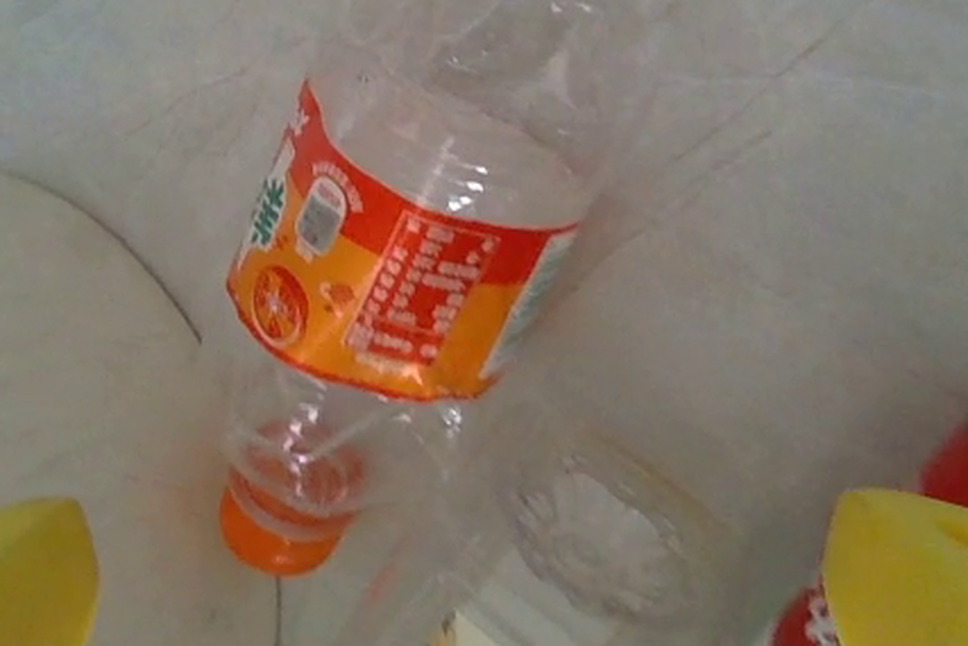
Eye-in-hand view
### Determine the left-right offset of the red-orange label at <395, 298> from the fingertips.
10 mm left

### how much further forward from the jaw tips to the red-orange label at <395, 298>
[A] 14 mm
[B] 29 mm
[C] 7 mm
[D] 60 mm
D

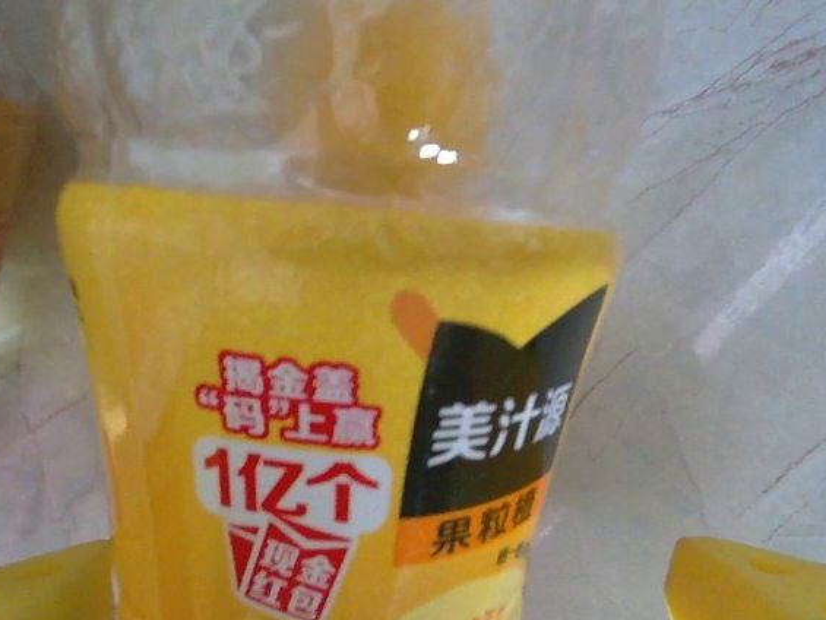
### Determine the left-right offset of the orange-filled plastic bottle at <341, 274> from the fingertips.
6 mm left

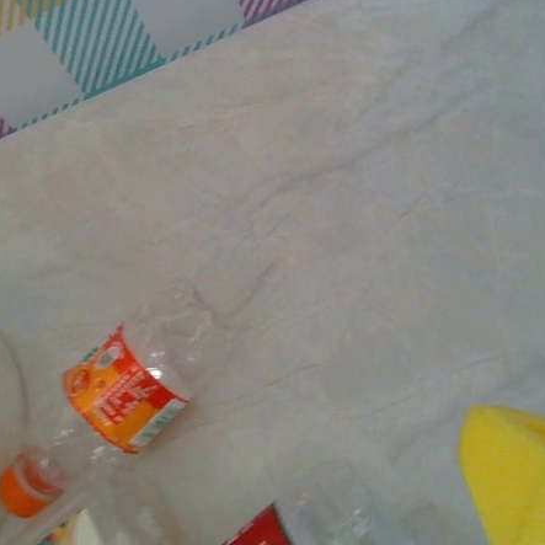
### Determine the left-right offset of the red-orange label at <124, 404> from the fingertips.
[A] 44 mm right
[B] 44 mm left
B

